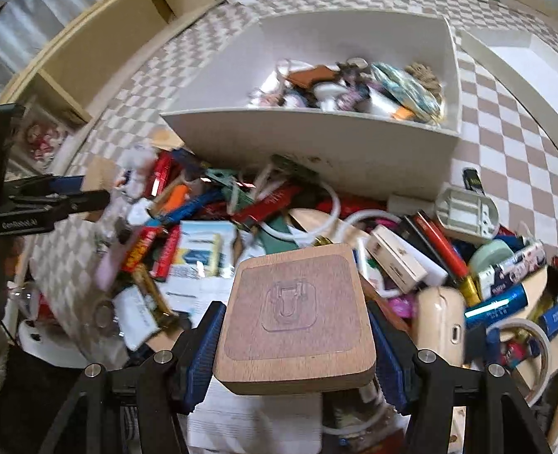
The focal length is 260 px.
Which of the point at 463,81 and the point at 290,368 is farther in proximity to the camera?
the point at 463,81

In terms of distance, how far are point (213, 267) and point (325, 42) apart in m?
0.381

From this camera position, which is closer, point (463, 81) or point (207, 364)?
point (207, 364)

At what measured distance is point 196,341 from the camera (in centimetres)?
8.3

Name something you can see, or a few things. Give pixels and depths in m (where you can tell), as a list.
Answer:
- white holder [464,213]: 0.184 m
- square block [296,320]: 0.096 m
- shallow white tray [542,92]
- beige case [442,324]: 0.135 m

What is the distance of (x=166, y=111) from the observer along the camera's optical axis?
10.81 inches

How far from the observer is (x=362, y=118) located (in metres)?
0.160

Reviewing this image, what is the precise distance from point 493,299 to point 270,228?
0.209 metres

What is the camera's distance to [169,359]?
71 millimetres

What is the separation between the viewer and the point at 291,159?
0.813 ft

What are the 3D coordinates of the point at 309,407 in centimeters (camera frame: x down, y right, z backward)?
(13.1, 2.1, -15.3)

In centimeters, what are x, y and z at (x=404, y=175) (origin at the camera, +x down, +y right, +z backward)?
(-4.4, 10.3, -19.2)

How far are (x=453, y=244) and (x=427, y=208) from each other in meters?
0.041

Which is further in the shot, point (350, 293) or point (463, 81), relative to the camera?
point (463, 81)

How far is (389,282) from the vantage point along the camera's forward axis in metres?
0.192

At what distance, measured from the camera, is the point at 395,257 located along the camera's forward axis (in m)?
0.181

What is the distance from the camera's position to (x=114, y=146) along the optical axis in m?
0.459

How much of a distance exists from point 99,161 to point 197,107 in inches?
6.30
